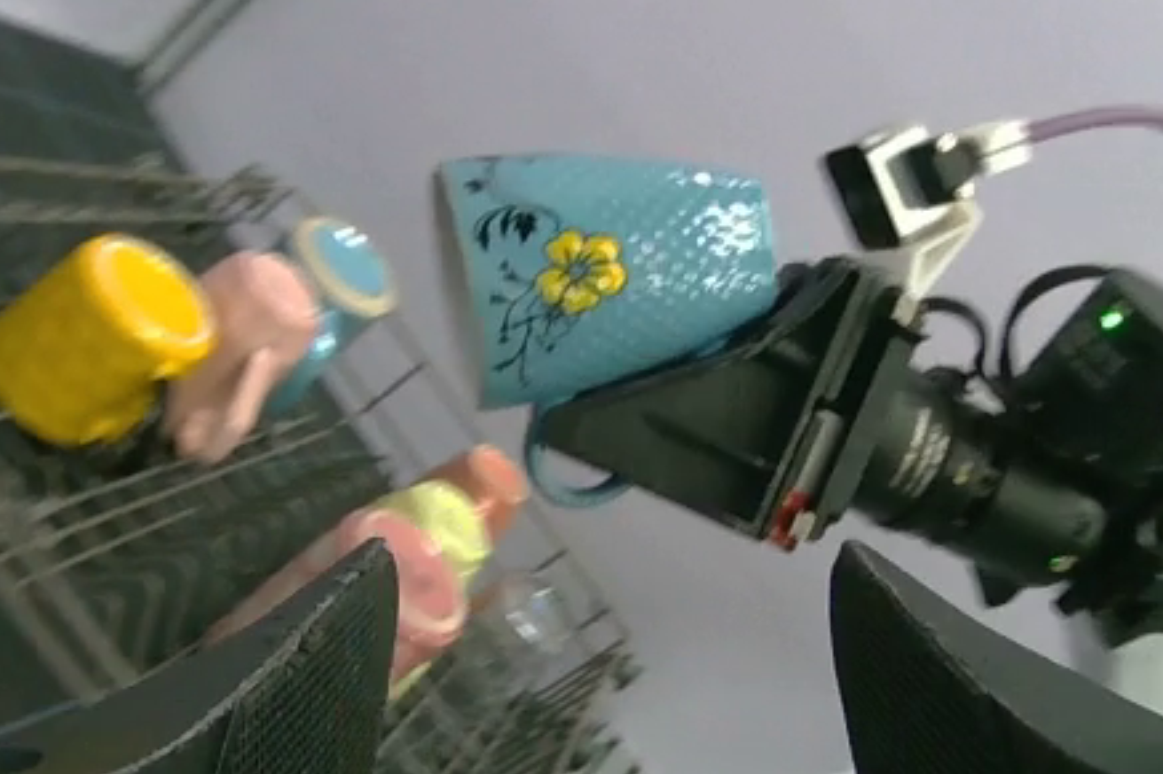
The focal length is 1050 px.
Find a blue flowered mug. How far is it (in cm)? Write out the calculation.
Pixel: (608, 264)
Edges: (477, 339), (775, 297)
Size in the image = sqrt((775 - 477)**2 + (339 - 297)**2) = 301 px
Physical size ~ 9.7 cm
Depth = focal length * physical size / size in the image = 1050 * 9.7 / 301 = 33.8 cm
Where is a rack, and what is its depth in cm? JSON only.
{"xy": [110, 557], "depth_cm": 55.0}
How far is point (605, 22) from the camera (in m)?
0.836
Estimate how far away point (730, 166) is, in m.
0.819
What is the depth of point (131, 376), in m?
0.537
